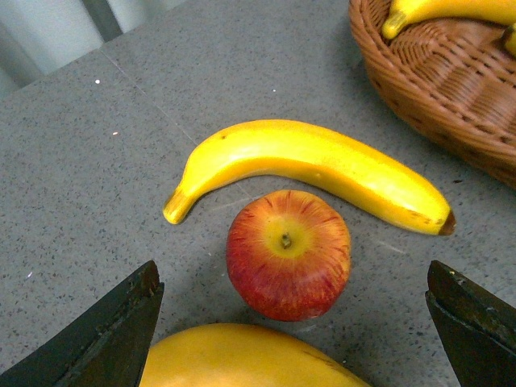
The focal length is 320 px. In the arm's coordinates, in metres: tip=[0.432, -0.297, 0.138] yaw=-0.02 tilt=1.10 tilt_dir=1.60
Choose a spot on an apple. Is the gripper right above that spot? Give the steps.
Apple: at (289, 242)
Going straight down, the gripper lands at: (285, 308)
Offset right in the picture ≈ 0.003 m
Offset up in the picture ≈ 0.031 m
Picture right, in the arm's axes = (cos(yaw), sin(yaw)) = (cos(-0.02), sin(-0.02)) = (1.000, -0.020)
Picture up, in the arm's axes = (-sin(yaw), cos(yaw)) = (0.020, 1.000)
Move = offset right · picture right + offset up · picture up = 0.003 · (1.000, -0.020) + 0.031 · (0.020, 1.000) = (0.004, 0.031) m
New position = tip + move = (0.432, -0.297) + (0.004, 0.031) = (0.436, -0.266) m
Distance to move = √(0.004² + 0.031²) = 0.031 m
Lined up (within 0.02 m)? 0.031 ≥ 0.02, so no
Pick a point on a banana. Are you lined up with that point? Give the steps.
Banana: at (314, 155)
Going straight down, the gripper lands at: (285, 308)
Offset right in the picture ≈ 0.024 m
Offset up in the picture ≈ 0.103 m
Picture right, in the arm's axes = (cos(yaw), sin(yaw)) = (cos(-0.02), sin(-0.02)) = (1.000, -0.020)
Picture up, in the arm's axes = (-sin(yaw), cos(yaw)) = (0.020, 1.000)
Move = offset right · picture right + offset up · picture up = 0.024 · (1.000, -0.020) + 0.103 · (0.020, 1.000) = (0.026, 0.103) m
New position = tip + move = (0.432, -0.297) + (0.026, 0.103) = (0.458, -0.194) m
Distance to move = √(0.026² + 0.103²) = 0.106 m
Lined up (within 0.02 m)? 0.106 ≥ 0.02, so no
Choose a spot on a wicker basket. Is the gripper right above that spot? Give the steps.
Wicker basket: at (445, 76)
Going straight down, the gripper lands at: (285, 308)
Offset right in the picture ≈ 0.145 m
Offset up in the picture ≈ 0.201 m
Picture right, in the arm's axes = (cos(yaw), sin(yaw)) = (cos(-0.02), sin(-0.02)) = (1.000, -0.020)
Picture up, in the arm's axes = (-sin(yaw), cos(yaw)) = (0.020, 1.000)
Move = offset right · picture right + offset up · picture up = 0.145 · (1.000, -0.020) + 0.201 · (0.020, 1.000) = (0.149, 0.198) m
New position = tip + move = (0.432, -0.297) + (0.149, 0.198) = (0.581, -0.099) m
Distance to move = √(0.149² + 0.198²) = 0.248 m
Lined up (within 0.02 m)? 0.248 ≥ 0.02, so no
